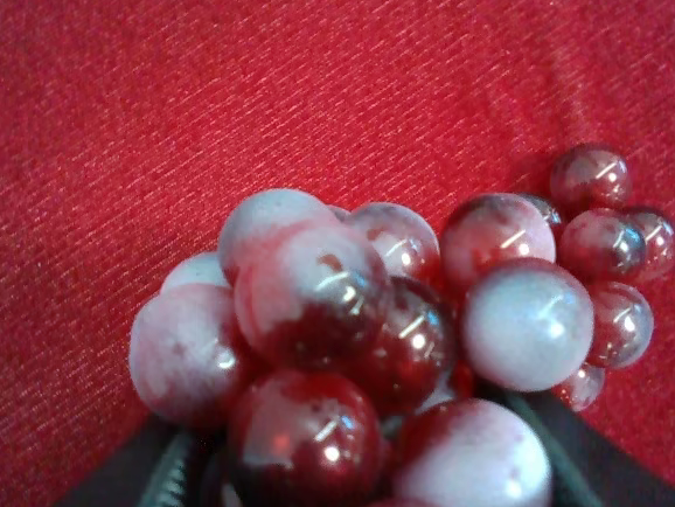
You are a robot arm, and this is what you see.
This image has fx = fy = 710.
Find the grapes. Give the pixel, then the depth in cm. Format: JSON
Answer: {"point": [339, 319], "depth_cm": 8.4}
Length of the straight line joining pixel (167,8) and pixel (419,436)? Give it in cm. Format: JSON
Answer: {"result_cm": 12.5}
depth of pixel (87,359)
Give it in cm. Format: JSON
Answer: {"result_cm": 16.4}
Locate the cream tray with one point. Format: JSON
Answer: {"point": null}
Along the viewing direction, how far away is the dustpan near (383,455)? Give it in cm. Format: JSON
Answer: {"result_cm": null}
